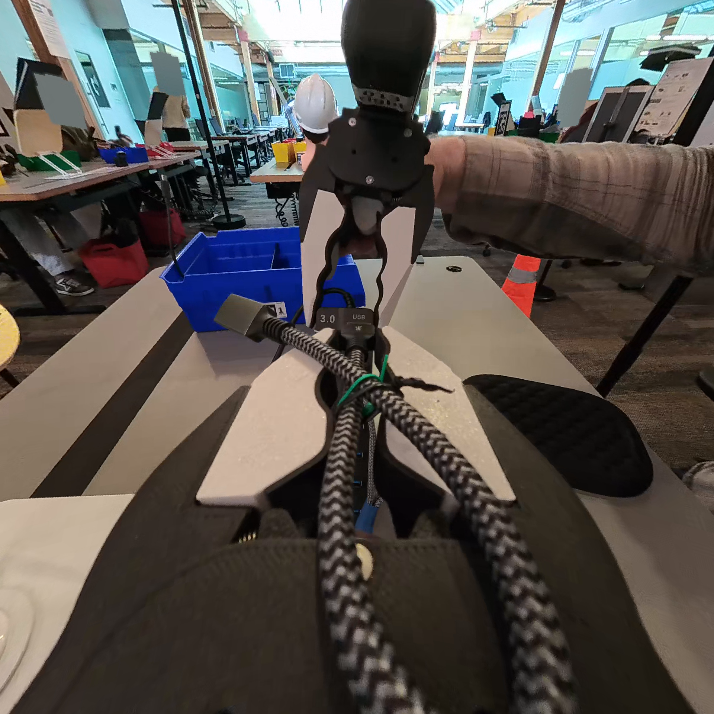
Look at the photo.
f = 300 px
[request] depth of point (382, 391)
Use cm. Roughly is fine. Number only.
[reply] 8
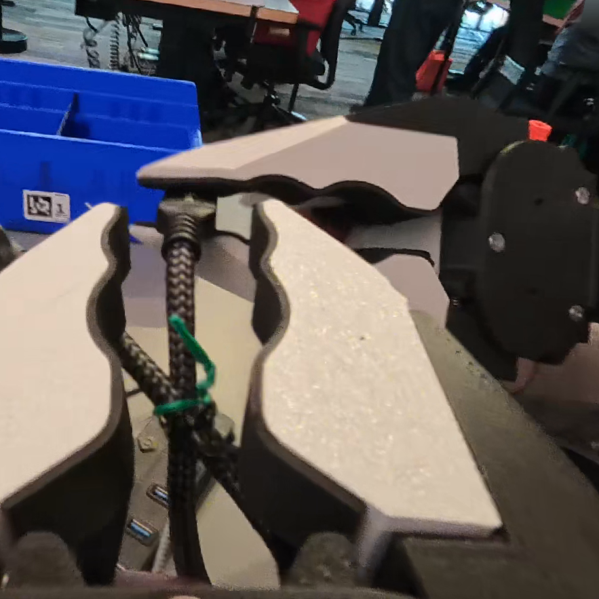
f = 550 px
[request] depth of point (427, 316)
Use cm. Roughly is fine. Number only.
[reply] 10
